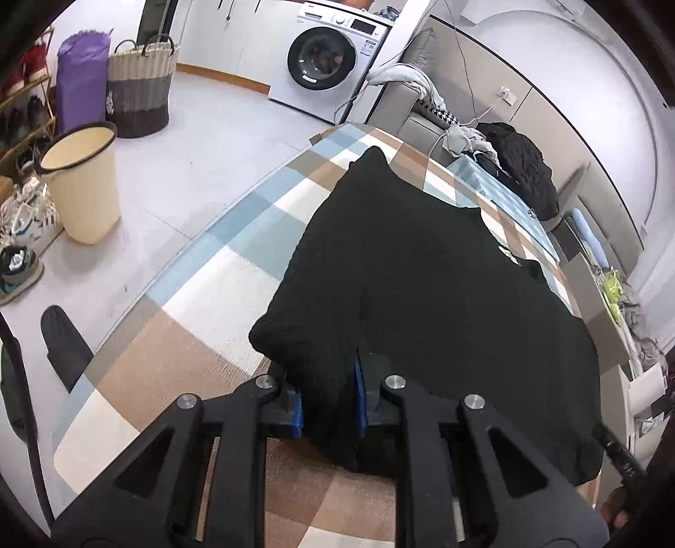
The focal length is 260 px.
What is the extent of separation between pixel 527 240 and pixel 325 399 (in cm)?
64.1

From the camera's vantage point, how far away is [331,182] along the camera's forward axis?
0.934ft

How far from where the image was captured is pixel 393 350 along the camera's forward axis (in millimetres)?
159

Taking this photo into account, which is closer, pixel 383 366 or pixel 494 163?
pixel 383 366

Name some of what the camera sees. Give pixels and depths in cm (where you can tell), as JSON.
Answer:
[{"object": "cream bin", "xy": [82, 185]}, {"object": "washing machine", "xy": [325, 58], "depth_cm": 139.5}, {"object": "purple bag", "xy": [81, 80]}, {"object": "black knitted garment", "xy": [422, 273], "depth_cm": 21.3}, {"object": "woven basket", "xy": [139, 93], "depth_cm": 74.1}]

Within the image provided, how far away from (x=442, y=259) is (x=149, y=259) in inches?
30.86

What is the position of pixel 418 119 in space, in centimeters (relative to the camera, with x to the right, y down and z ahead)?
(55.6, -94.2, 138.1)

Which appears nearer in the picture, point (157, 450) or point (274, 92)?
point (157, 450)

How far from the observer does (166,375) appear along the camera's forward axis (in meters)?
0.116

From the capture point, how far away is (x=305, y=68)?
1.452 m

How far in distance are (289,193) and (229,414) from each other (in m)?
0.215

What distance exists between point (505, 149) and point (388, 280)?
70.63 inches

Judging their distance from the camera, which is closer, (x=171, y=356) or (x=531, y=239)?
(x=171, y=356)

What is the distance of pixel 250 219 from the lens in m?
0.206

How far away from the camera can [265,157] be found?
1.194m

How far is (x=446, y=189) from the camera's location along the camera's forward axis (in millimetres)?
428

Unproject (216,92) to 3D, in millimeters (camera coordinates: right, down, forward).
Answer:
(-891, -1386, 1558)

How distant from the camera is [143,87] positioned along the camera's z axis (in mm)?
727
